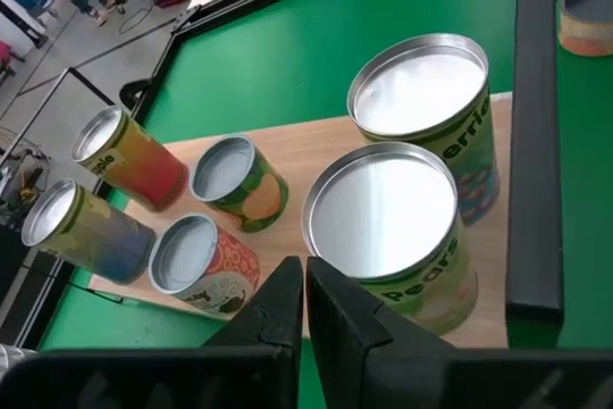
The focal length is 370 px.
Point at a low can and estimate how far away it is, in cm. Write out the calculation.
Position in the image: (76, 227)
Endpoints: (77, 265), (104, 200)
Span in pixels = √((104 - 77)² + (265 - 200)²) = 70 px
Actual span ≈ 6.3 cm
Depth = focal length · actual span / span in pixels = 370 · 6.3 / 70 = 33.3 cm
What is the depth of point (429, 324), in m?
0.188
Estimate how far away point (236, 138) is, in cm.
30.4
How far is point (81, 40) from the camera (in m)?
4.463
